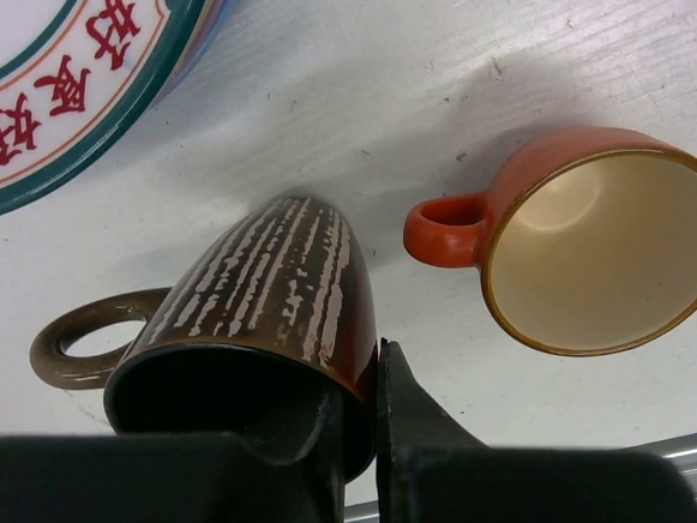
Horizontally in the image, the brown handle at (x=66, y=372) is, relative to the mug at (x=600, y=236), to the left.
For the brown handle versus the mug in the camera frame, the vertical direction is down.
